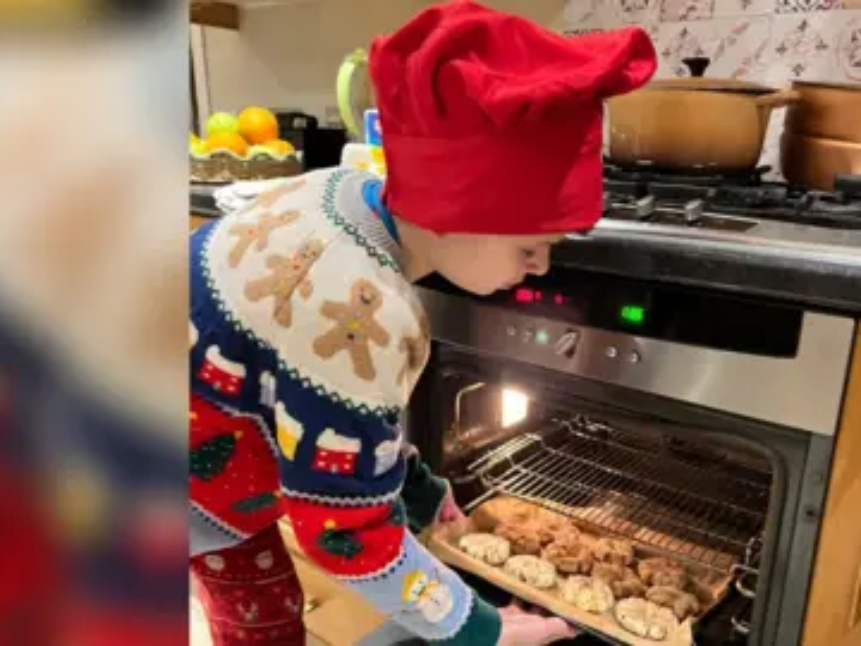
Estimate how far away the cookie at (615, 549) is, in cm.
125.0
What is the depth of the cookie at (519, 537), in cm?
126.0
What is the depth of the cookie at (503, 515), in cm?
131.1
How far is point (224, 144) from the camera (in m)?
1.68
